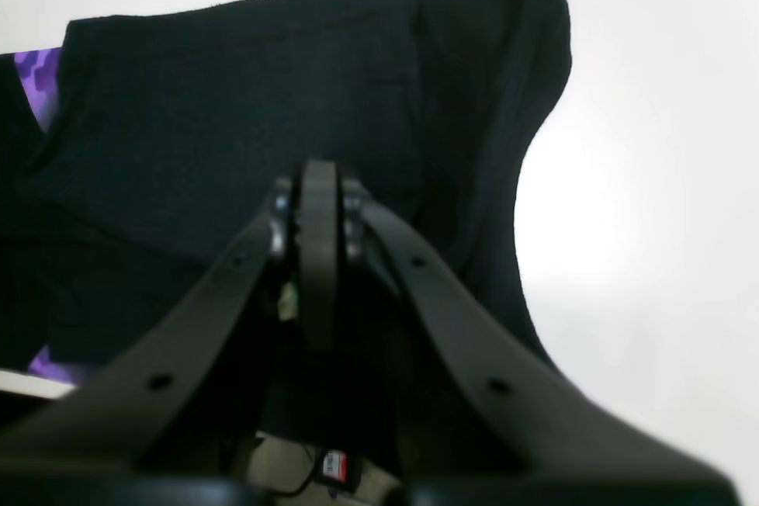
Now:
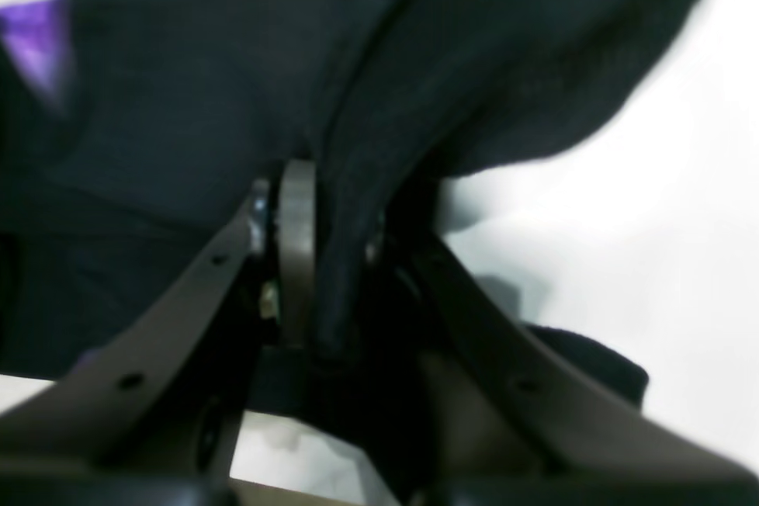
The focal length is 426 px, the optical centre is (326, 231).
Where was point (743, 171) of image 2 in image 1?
out of view
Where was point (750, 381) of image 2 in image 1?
out of view
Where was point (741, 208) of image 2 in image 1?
out of view
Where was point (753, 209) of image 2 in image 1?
out of view
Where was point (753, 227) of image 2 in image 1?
out of view
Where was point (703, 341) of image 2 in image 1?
out of view
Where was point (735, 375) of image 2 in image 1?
out of view
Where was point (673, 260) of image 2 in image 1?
out of view
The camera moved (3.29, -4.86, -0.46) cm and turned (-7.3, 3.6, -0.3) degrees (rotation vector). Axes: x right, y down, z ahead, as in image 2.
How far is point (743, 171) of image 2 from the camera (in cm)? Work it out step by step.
Match in image 1: out of view, so can't triangulate
Depth ≈ 14.6 cm
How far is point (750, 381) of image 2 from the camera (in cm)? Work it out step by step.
Match in image 1: out of view, so can't triangulate
Depth ≈ 15.6 cm
